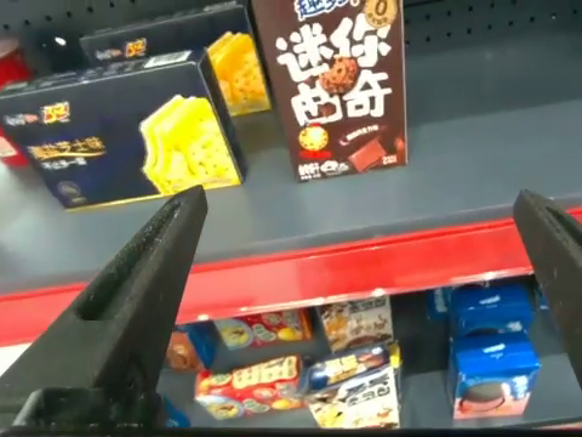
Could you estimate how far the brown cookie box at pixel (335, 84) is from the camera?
Its depth is about 26.1 cm.
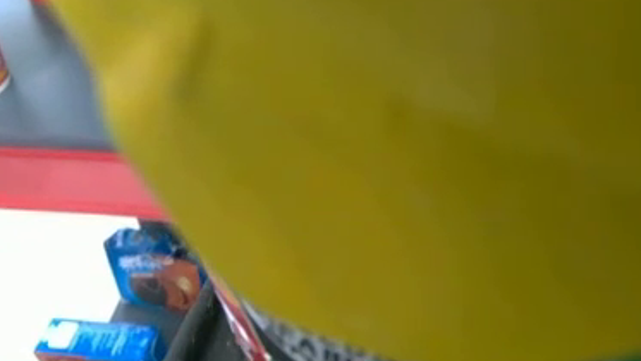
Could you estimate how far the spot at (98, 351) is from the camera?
Its depth is about 60.8 cm.
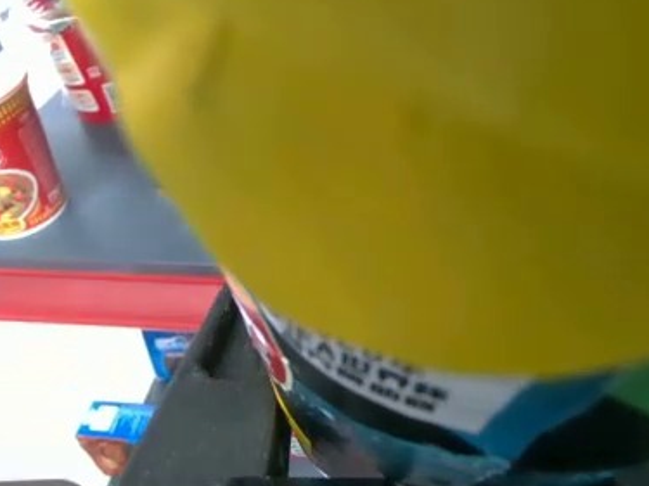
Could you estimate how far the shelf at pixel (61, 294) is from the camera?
Its depth is about 39.8 cm.
